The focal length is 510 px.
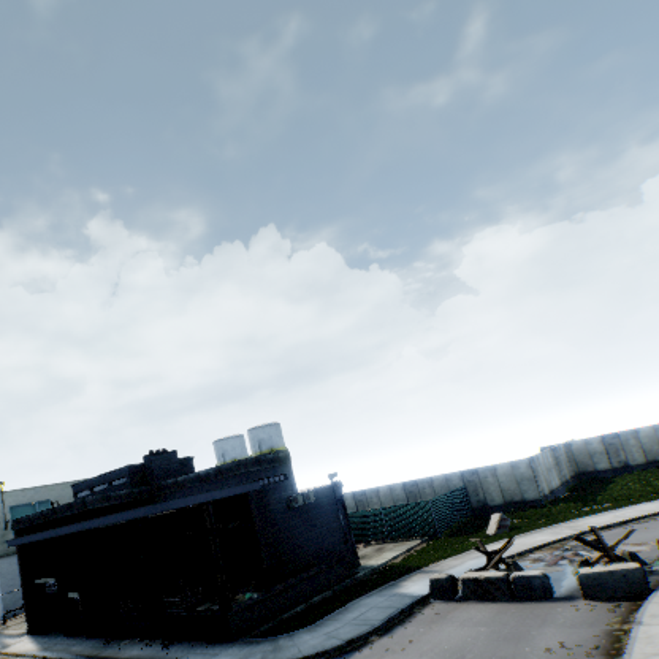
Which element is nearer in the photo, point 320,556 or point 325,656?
point 325,656

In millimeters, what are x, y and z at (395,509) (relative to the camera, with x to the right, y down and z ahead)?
(4381, 12789, 34427)

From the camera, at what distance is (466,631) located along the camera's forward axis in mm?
15637

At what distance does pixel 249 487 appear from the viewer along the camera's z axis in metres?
22.3

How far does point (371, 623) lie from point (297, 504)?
8458 mm

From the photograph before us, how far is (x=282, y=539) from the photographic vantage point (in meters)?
24.0

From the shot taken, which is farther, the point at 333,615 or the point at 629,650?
the point at 333,615

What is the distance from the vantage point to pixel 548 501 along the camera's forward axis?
116 ft

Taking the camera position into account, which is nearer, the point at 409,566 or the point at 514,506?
the point at 409,566

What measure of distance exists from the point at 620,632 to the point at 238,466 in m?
15.8

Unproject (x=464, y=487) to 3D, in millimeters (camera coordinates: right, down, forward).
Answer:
(9941, 12349, 38511)

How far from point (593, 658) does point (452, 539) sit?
19.0 m

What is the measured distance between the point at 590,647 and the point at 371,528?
2327cm

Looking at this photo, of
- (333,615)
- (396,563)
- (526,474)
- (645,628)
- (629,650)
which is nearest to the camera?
(629,650)

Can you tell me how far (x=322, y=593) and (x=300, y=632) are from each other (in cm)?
566

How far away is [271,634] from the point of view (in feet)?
59.7

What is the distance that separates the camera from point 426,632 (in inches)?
634

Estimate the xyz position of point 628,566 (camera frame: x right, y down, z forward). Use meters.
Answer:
(9.30, 7.71, 16.56)

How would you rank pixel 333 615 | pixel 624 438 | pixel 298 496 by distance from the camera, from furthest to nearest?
pixel 624 438 → pixel 298 496 → pixel 333 615

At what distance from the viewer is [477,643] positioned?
1448 centimetres

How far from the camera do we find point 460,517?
118 feet

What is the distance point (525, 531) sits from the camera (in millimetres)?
29062

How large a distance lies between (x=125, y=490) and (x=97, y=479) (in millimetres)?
4699
